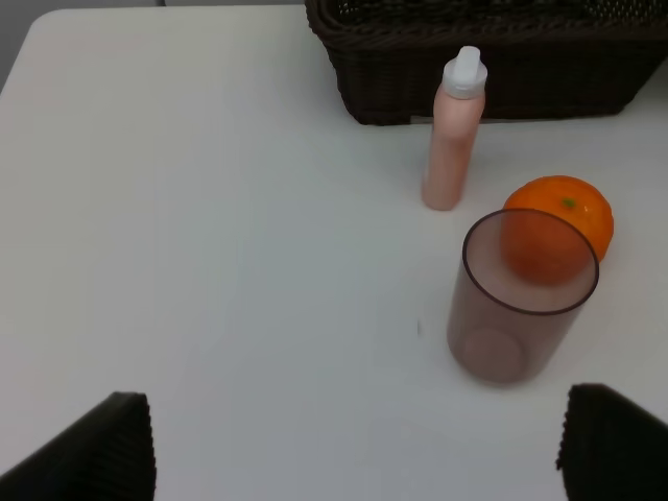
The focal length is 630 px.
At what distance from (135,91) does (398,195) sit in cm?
25.4

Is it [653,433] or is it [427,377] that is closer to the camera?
[653,433]

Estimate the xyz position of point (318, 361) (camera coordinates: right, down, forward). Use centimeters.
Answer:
(-0.9, 7.4, 41.3)

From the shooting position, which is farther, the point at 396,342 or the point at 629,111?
the point at 629,111

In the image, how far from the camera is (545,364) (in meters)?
0.383

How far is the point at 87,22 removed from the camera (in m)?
0.622

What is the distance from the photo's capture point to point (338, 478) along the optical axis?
0.369m

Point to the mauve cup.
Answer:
[518,302]

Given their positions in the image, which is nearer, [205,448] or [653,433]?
[653,433]

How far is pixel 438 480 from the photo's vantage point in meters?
0.368

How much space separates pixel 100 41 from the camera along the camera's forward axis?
23.77 inches

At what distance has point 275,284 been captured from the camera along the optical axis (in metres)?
0.447

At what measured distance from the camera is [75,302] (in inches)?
17.26

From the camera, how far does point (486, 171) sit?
511 millimetres

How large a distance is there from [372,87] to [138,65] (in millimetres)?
230

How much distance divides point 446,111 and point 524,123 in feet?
0.496

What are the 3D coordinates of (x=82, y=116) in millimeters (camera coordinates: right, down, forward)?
(-212, -111, 544)

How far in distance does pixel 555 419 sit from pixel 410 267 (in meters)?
0.137
